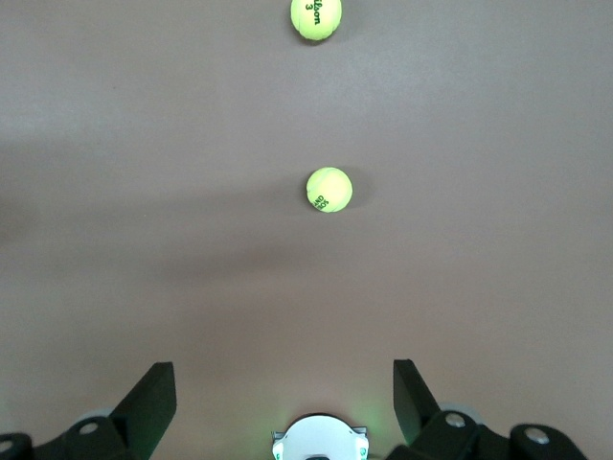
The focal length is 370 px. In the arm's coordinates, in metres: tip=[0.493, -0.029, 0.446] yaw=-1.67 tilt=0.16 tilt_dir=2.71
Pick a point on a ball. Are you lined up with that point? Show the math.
Ball: pixel (329, 186)
Where the gripper would land: (312, 201)
Error right in the picture ≈ 0.025 m
Error up in the picture ≈ 0.024 m
Picture right, in the arm's axes = (cos(yaw), sin(yaw)) = (cos(-1.67), sin(-1.67)) = (-0.099, -0.995)
Picture up, in the arm's axes = (-sin(yaw), cos(yaw)) = (0.995, -0.099)
Move = error right × picture right + error up × picture up = 0.025 × (-0.099, -0.995) + 0.024 × (0.995, -0.099) = (0.021, -0.027) m
Goal = tip + move = (0.493, -0.029) + (0.021, -0.027) = (0.514, -0.056) m
Distance to move = √(0.021² + (-0.027)²) = 0.034 m
Lined up (within 0.02 m)? 0.034 ≥ 0.02, so no
